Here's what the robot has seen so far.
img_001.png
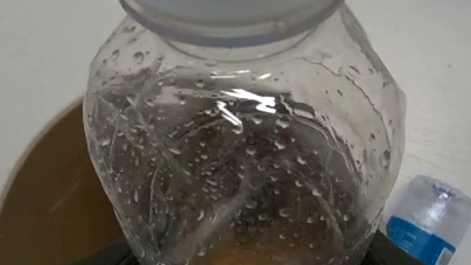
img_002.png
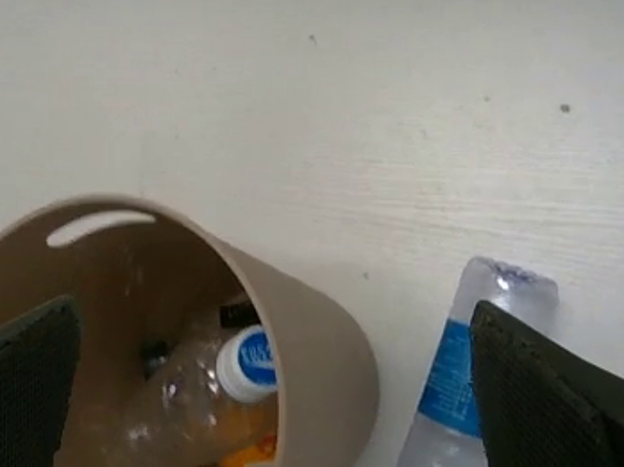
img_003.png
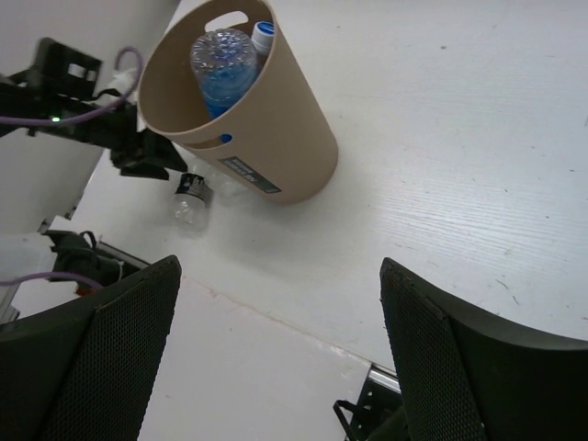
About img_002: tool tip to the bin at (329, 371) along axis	0.099 m
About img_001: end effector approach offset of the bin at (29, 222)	0.045 m
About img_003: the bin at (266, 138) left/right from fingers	0.027 m left
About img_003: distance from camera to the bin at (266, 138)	0.414 m
